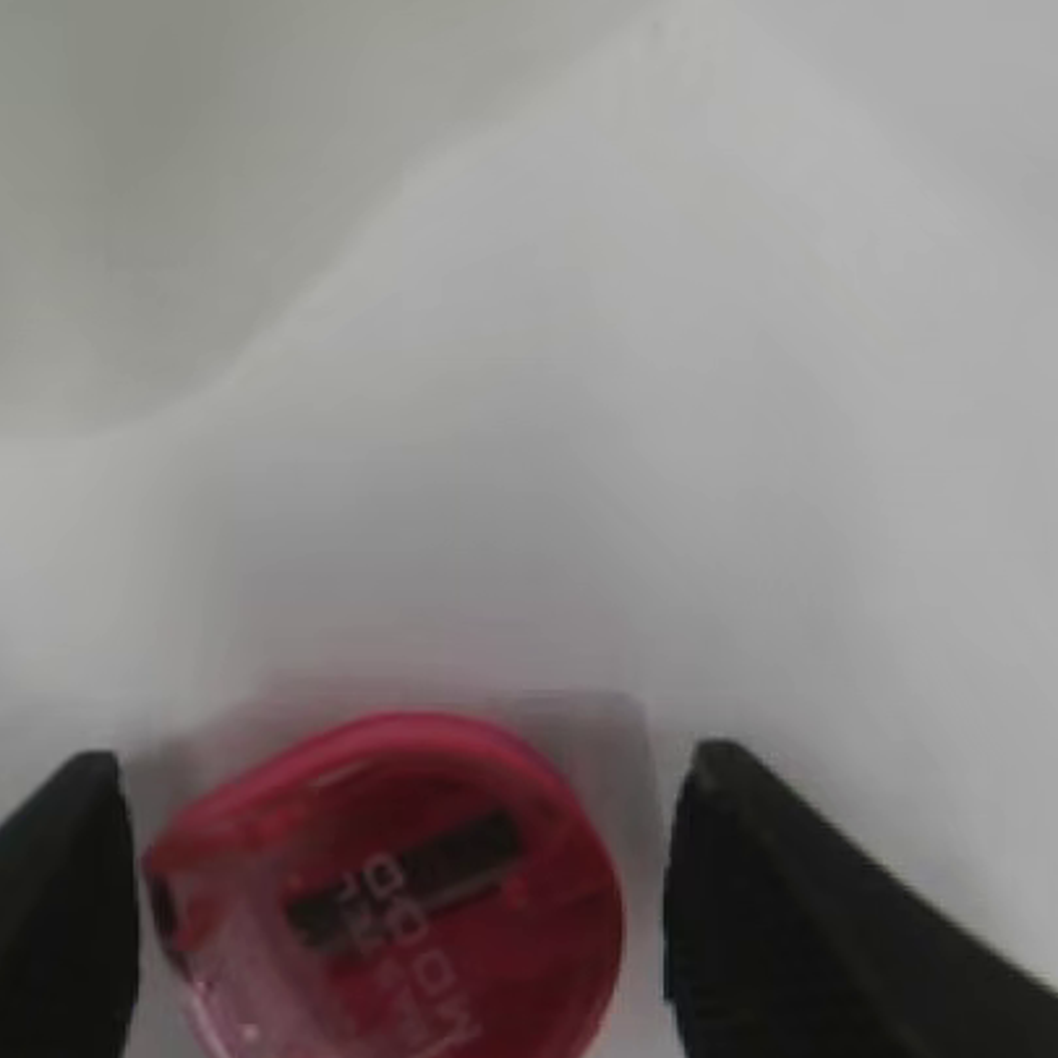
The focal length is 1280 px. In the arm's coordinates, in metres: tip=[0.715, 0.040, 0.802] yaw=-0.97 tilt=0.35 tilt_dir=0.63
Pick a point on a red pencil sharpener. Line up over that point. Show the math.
Red pencil sharpener: at (382, 936)
Going straight down, the gripper lands at: (394, 784)
Gap right in the image ~ -0.001 m
Gap up in the image ~ -0.012 m
Image right, in the arm's axes = (cos(yaw), sin(yaw)) = (cos(-0.97), sin(-0.97)) = (0.565, -0.825)
Image up, in the arm's axes = (-sin(yaw), cos(yaw)) = (0.825, 0.565)
Move = gap right * image right + gap up * image up = -0.001 * (0.565, -0.825) + (-0.012) * (0.825, 0.565) = (-0.010, -0.006) m
Goal = tip + move = (0.715, 0.040) + (-0.010, -0.006) = (0.705, 0.034) m
Distance to move = sqrt((-0.010)**2 + (-0.006)**2) = 0.012 m
Lined up before the move (within 0.02 m)? 0.012 < 0.02, so yes
